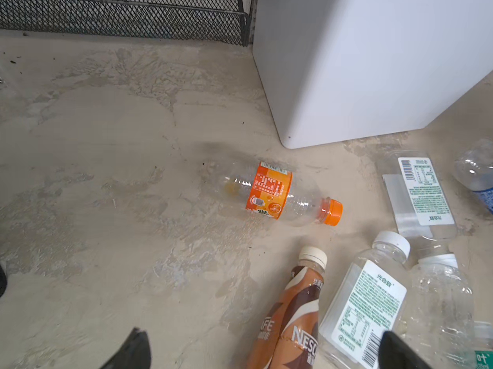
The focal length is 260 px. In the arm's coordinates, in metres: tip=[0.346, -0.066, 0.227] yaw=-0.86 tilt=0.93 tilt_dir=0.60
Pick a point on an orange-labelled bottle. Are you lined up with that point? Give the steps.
Orange-labelled bottle: at (269, 195)
Going straight down, the gripper lands at: (229, 336)
Offset right in the picture ~ 0.033 m
Offset up in the picture ~ 0.131 m
Picture right, in the arm's axes = (cos(yaw), sin(yaw)) = (cos(-0.86), sin(-0.86)) = (0.652, -0.758)
Picture up, in the arm's axes = (-sin(yaw), cos(yaw)) = (0.758, 0.652)
Move = offset right * picture right + offset up * picture up = 0.033 * (0.652, -0.758) + 0.131 * (0.758, 0.652) = (0.121, 0.060) m
New position = tip + move = (0.346, -0.066) + (0.121, 0.060) = (0.467, -0.006) m
Length of the move = sqrt(0.121**2 + 0.060**2) = 0.135 m
Lined up (within 0.02 m)? 0.135 >= 0.02, so no
